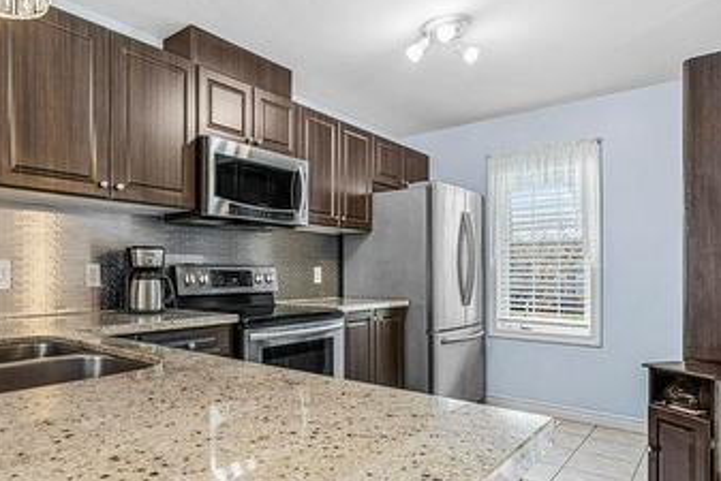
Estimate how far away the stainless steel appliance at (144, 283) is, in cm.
236.1
